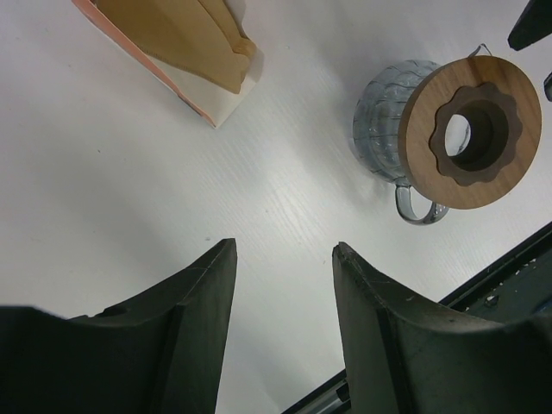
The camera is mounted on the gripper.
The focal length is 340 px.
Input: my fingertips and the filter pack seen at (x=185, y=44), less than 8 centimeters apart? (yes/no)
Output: no
